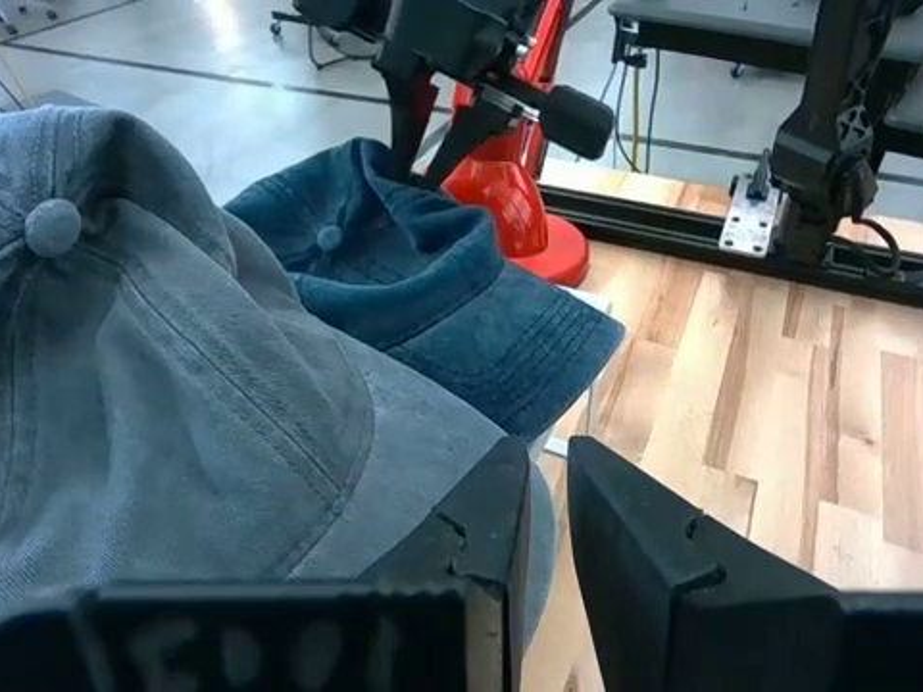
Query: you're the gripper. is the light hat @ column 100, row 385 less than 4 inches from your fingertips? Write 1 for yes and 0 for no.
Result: 0
